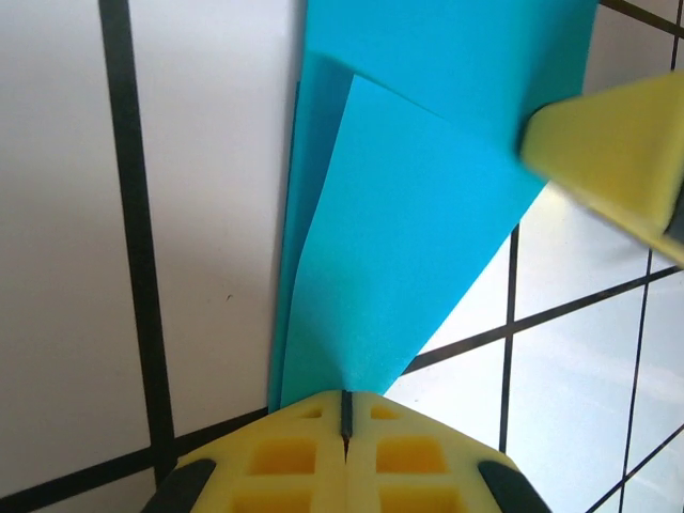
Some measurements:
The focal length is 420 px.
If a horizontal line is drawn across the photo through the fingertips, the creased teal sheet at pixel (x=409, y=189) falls above it.
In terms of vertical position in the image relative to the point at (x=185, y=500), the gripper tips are further up.
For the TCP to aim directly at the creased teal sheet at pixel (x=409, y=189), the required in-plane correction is 0.6 in to the right and 1.7 in up.
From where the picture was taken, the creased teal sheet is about 3.8 in away.
